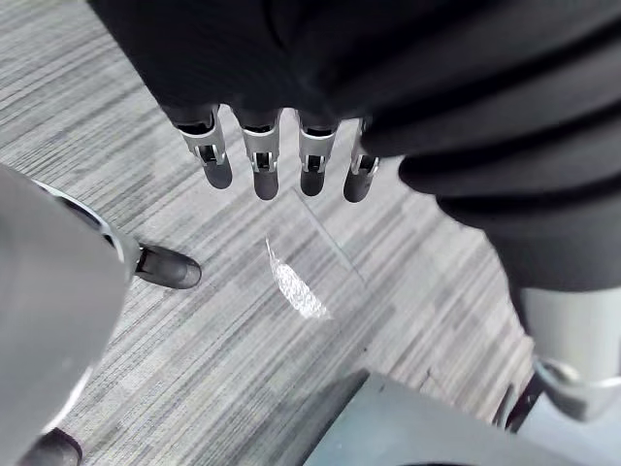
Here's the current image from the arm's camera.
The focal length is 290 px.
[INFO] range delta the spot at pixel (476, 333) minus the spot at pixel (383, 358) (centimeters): 14.8
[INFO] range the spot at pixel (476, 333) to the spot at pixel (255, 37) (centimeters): 102.6
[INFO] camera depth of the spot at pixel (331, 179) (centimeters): 73.4
